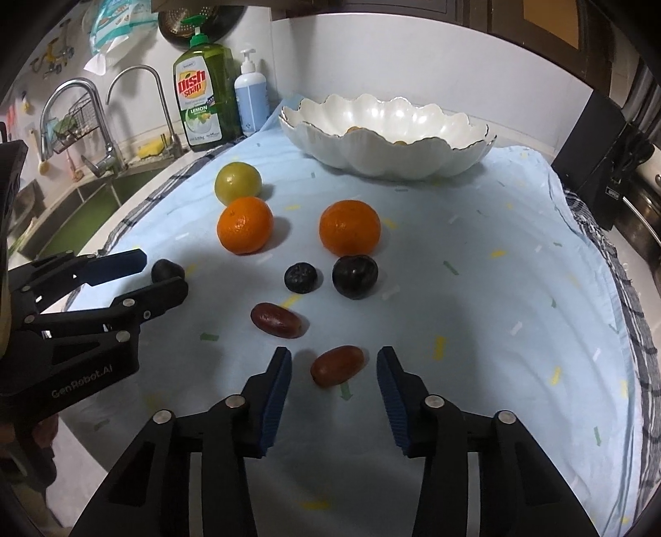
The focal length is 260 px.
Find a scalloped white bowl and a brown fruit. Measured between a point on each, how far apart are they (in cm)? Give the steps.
Scalloped white bowl: at (444, 144), depth ≈ 18.5 cm
Brown fruit: at (338, 364), depth ≈ 12.3 cm
Difference in the image plane ≈ 18.9 cm
Depth difference = 18.5 - 12.3 = 6.2 cm
Distance = sqrt(difference in the image plane^2 + depth difference^2) = sqrt(18.9^2 + 6.2^2) = 19.9 cm
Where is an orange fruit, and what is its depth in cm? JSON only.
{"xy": [244, 228], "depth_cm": 17.3}
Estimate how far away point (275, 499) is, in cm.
8.4
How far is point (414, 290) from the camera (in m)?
0.163
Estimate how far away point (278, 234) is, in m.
0.206
